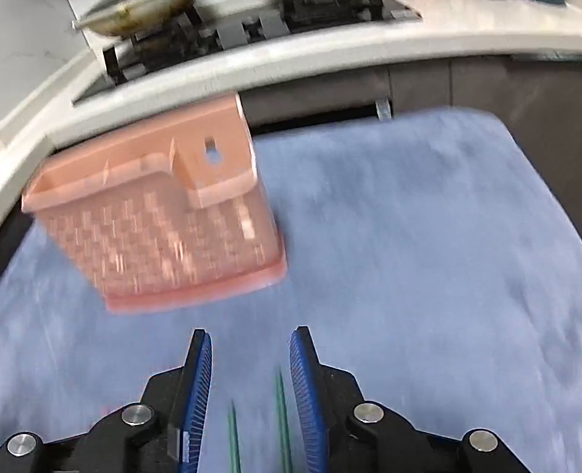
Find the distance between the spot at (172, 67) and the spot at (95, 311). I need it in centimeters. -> They're about 53.9 centimeters apart.
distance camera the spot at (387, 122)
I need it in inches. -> About 18.7 inches from the camera.
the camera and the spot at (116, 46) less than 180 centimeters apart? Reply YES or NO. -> YES
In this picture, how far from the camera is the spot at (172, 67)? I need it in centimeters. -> About 68.9 centimeters from the camera.
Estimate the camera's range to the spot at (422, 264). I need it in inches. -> Depth: 12.3 inches.
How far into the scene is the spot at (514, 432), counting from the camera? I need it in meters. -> 0.199 meters from the camera.
